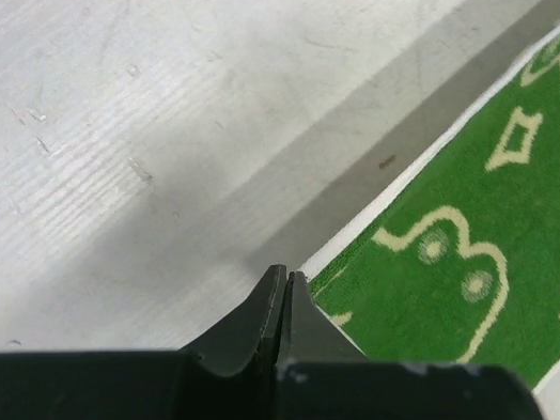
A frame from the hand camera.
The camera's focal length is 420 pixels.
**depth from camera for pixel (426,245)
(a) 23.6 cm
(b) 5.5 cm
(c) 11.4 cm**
a

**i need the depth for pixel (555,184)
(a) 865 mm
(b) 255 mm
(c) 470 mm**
b

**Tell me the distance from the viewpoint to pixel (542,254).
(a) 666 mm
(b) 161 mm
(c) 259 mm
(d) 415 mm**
c

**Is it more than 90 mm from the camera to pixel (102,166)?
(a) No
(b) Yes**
b

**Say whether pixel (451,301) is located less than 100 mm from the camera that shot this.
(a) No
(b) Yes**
a

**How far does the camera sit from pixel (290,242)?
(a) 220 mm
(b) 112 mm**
a

